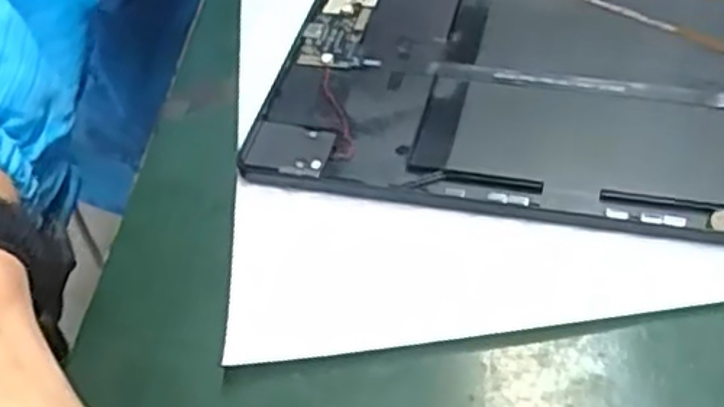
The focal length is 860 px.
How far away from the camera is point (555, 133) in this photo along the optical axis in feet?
0.97

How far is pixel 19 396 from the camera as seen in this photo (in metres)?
0.21

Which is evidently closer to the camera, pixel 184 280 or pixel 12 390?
pixel 12 390

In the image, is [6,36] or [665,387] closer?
[665,387]

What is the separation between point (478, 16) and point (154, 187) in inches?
5.60

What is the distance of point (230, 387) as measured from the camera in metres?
0.25

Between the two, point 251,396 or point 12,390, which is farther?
point 251,396

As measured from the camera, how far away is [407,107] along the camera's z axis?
312mm

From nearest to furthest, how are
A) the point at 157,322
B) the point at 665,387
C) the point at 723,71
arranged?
the point at 665,387
the point at 157,322
the point at 723,71

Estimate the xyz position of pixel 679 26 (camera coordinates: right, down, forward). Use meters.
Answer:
(0.127, -0.070, 0.329)

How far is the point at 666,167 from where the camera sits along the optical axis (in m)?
0.28

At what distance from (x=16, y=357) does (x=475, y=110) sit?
16.7 centimetres

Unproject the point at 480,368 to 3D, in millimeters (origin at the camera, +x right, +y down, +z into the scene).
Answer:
(34, 46, 244)

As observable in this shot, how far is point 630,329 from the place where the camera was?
247 millimetres

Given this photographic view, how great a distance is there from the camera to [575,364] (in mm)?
240

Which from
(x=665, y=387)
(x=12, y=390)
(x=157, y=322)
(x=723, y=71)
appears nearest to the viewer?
(x=12, y=390)

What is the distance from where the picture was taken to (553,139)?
29.4 centimetres

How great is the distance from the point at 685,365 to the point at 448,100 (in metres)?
0.13

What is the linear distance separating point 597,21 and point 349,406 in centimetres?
18.8

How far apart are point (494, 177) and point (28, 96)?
5.90 inches

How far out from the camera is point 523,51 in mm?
326

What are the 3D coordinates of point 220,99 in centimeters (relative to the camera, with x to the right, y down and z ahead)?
(-5.2, -3.9, 32.7)

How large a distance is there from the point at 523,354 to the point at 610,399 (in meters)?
0.03
